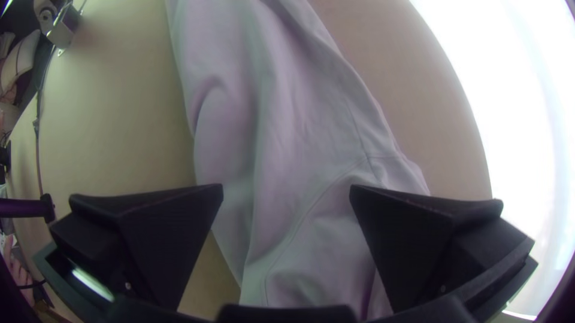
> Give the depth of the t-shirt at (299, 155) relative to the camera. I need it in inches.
About 6.0 in.
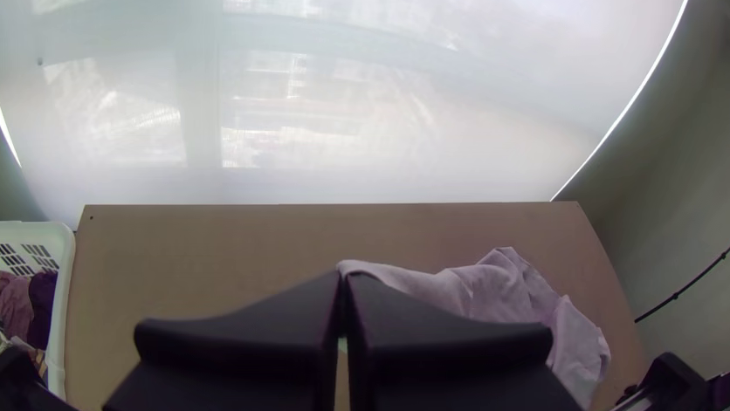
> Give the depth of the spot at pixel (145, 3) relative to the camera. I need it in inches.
About 11.7 in.
